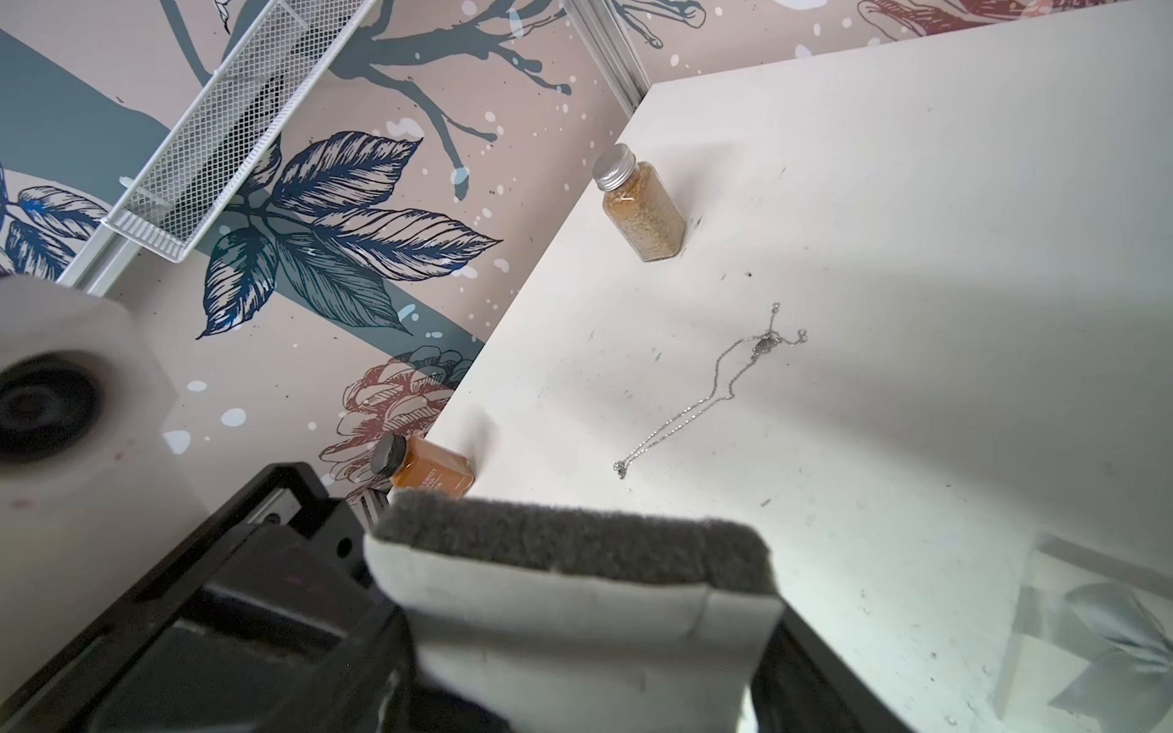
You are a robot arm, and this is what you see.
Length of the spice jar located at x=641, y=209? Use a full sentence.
Taking its longest dimension, the spice jar located at x=641, y=209 measures about 11.8 centimetres.

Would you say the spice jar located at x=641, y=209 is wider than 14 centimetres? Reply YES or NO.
NO

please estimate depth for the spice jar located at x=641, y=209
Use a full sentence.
The photo places the spice jar located at x=641, y=209 at a depth of 40.2 centimetres.

